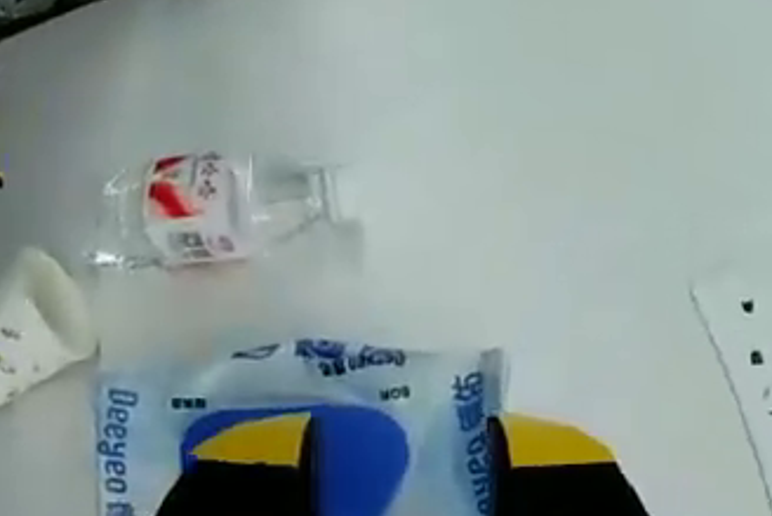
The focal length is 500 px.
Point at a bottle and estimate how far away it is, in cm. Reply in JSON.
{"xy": [175, 210], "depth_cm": 23.5}
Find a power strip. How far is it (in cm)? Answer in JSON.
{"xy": [735, 302], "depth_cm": 24.6}
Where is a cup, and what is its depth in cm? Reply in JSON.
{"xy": [29, 328], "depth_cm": 19.5}
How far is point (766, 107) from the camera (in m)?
0.337
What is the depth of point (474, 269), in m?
0.270
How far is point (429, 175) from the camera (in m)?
0.307
